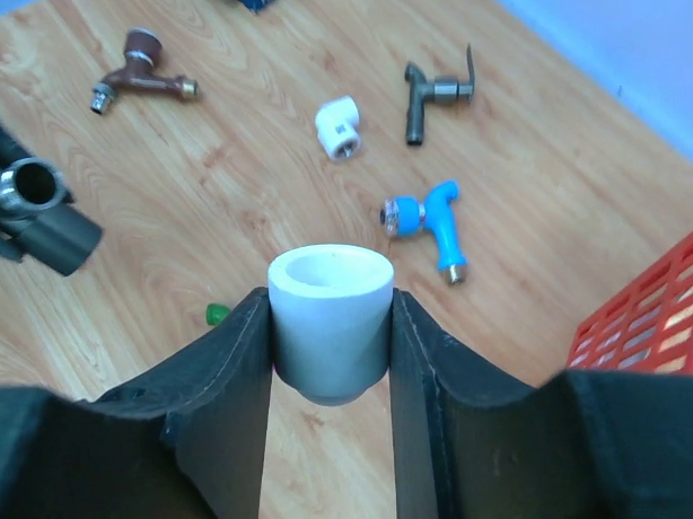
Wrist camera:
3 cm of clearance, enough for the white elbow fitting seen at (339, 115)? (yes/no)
no
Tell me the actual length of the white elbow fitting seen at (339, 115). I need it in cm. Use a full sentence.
The object referred to as the white elbow fitting seen at (339, 115) is roughly 6.0 cm long.
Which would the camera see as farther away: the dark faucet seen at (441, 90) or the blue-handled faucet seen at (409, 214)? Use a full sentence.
Between the blue-handled faucet seen at (409, 214) and the dark faucet seen at (441, 90), the one that lies farther from the camera is the dark faucet.
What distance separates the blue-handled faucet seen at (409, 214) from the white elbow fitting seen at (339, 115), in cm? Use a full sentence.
Measured in 3D, the distance from the blue-handled faucet seen at (409, 214) to the white elbow fitting seen at (339, 115) is 13.0 cm.
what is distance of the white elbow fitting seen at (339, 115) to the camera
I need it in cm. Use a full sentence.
The white elbow fitting seen at (339, 115) has a depth from the camera of 49.8 cm.
